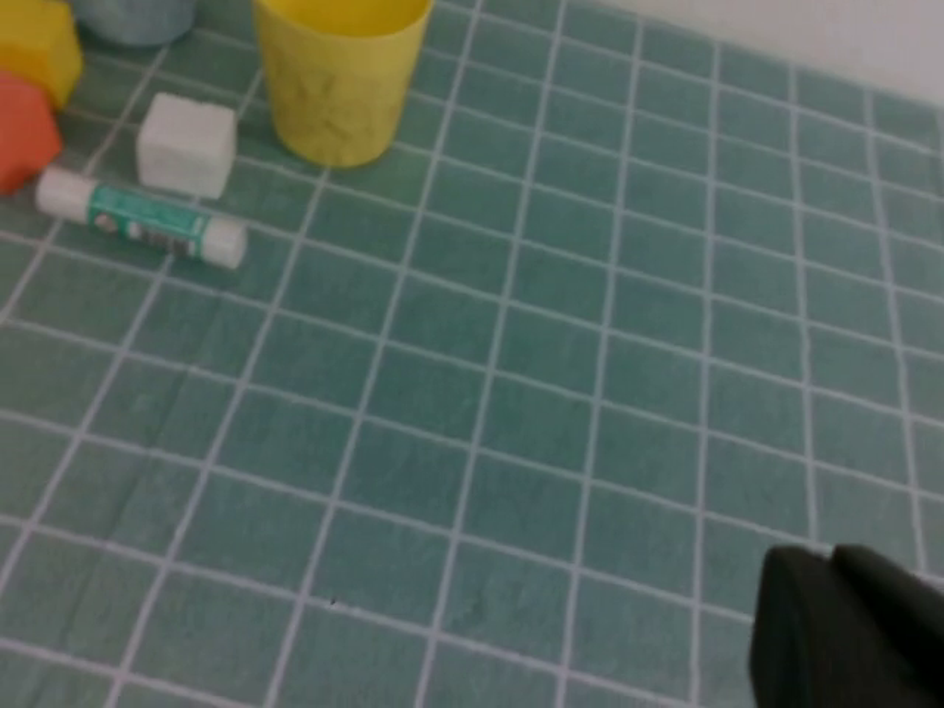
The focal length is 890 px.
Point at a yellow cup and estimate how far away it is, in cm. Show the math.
Position in the image: (341, 74)
Edges: (264, 84), (409, 84)
Apparent span = 409 - 264 = 145 px
Real span ≈ 6.7 cm
Depth = focal length × real span / apparent span = 890 × 6.7 / 145 = 41.1 cm
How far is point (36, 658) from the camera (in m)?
0.30
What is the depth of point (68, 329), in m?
0.36
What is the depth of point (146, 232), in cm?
38.4
